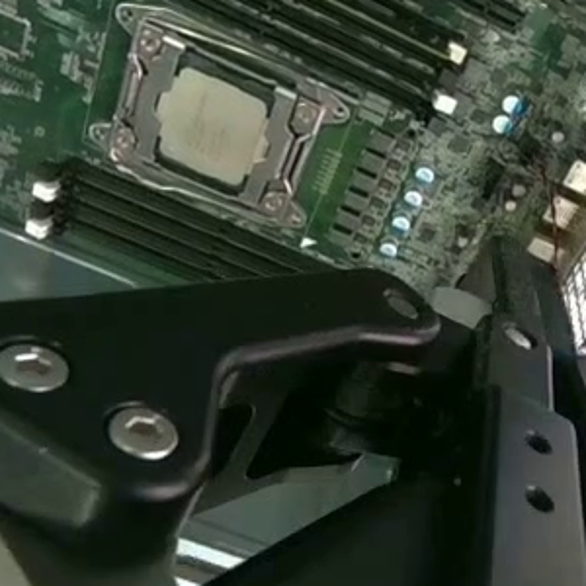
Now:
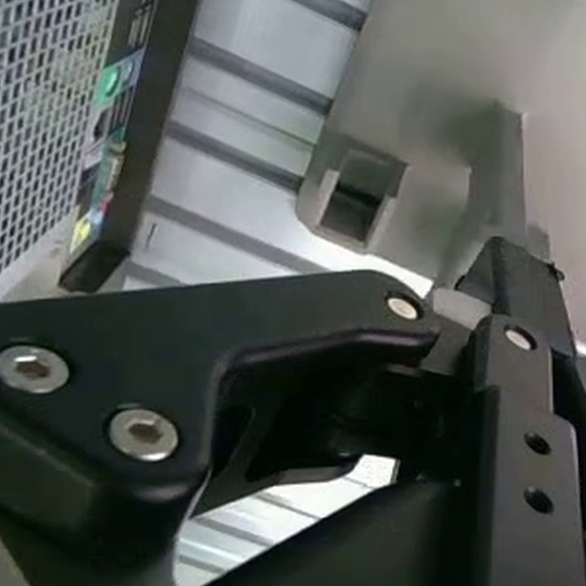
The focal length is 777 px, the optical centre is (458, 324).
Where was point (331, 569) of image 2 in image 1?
on the gripper
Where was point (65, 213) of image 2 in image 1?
hidden
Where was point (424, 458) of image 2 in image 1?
on the gripper
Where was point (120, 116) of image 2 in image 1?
hidden
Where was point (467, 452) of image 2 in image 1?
on the gripper
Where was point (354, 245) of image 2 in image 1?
out of view
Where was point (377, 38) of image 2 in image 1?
out of view
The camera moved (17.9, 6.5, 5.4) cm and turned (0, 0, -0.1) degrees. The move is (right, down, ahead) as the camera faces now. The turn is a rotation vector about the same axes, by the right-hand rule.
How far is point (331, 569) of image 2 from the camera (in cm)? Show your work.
Match in image 1: it moves with the camera, so can't triangulate
Estimated depth ≈ 7.4 cm
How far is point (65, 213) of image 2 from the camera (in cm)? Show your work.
Match in image 1: hidden, so can't triangulate
Estimated depth ≈ 29.6 cm
